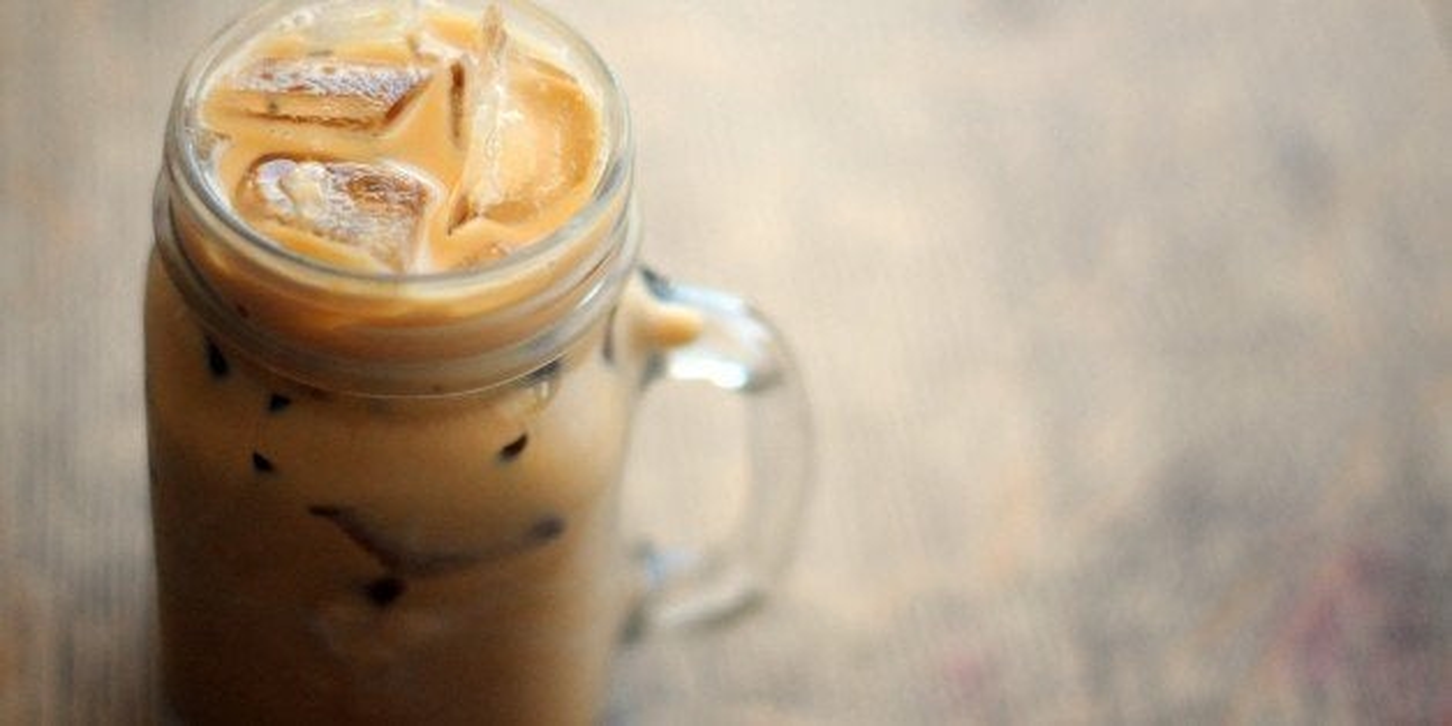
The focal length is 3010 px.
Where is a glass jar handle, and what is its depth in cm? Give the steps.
Pixel: (771, 458)
Endpoints: (720, 620), (743, 301)
Size in pixels = √((743 − 720)² + (620 − 301)²) = 320 px
True size ≈ 5.5 cm
Depth = focal length × true size / size in pixels = 3010 × 5.5 / 320 = 51.7 cm
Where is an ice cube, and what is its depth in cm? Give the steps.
Pixel: (322, 91)
Endpoints: (218, 91), (419, 89)
Size in pixels = √((419 − 218)² + (91 − 89)²) = 201 px
True size ≈ 3.0 cm
Depth = focal length × true size / size in pixels = 3010 × 3.0 / 201 = 44.9 cm
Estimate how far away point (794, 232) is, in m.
0.604
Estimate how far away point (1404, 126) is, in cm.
64.0
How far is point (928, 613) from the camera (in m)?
0.544
